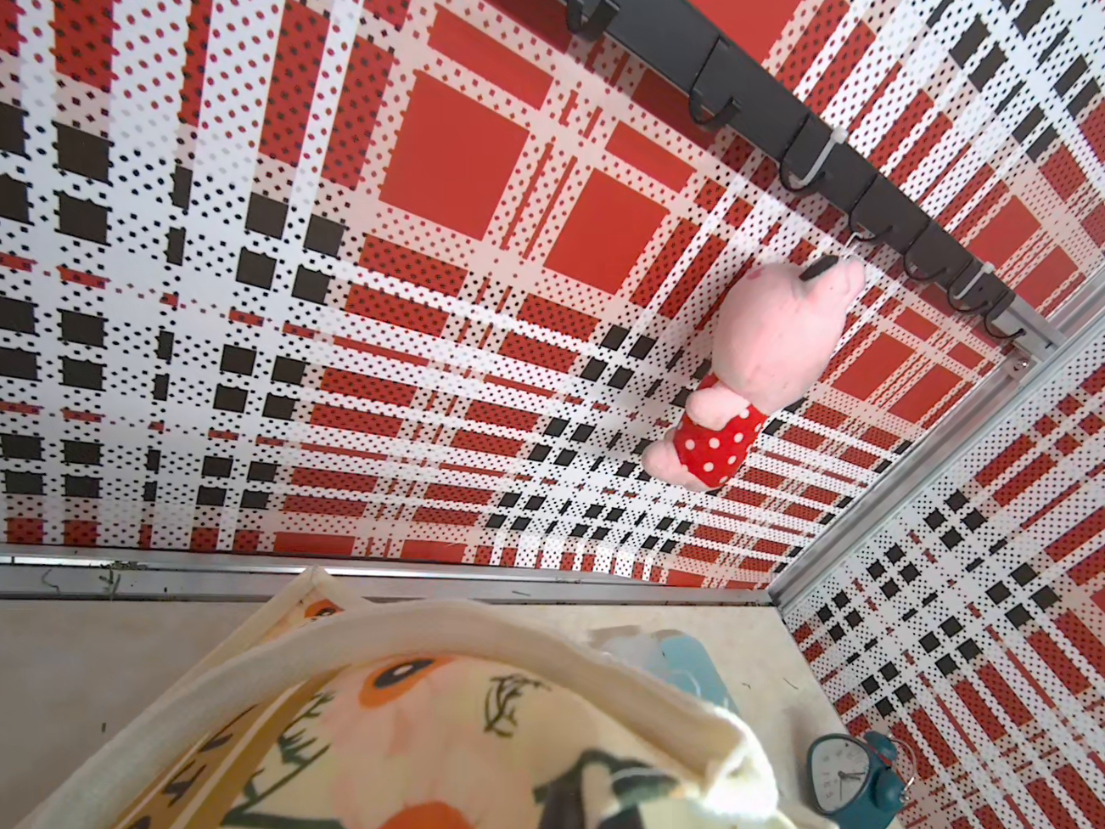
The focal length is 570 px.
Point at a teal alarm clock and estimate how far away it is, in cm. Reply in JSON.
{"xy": [857, 786], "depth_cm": 58.4}
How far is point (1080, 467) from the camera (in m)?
0.64
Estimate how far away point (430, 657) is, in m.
0.14
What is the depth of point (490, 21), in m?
0.29
